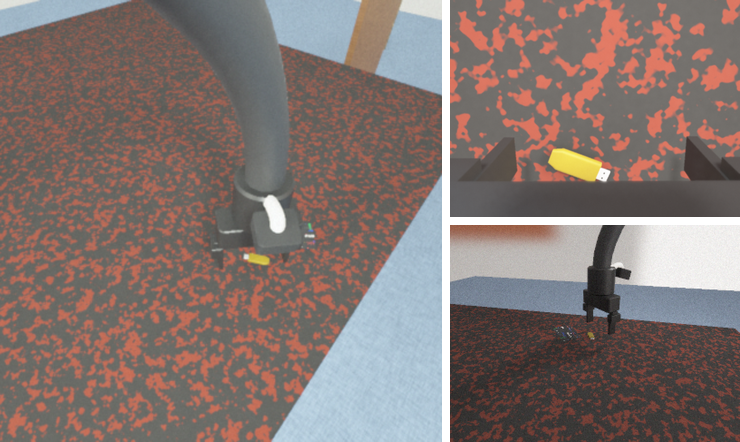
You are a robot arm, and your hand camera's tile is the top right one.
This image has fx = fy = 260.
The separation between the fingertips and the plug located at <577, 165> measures 3.2 cm.
